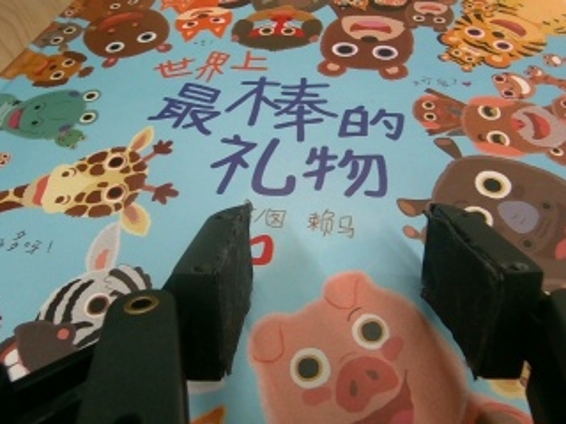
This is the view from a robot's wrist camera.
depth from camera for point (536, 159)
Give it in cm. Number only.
13
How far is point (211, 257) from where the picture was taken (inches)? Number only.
3
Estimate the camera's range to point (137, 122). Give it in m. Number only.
0.16
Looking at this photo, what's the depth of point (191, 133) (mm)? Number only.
150
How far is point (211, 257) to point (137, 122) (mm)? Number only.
105
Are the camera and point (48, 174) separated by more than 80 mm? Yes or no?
yes
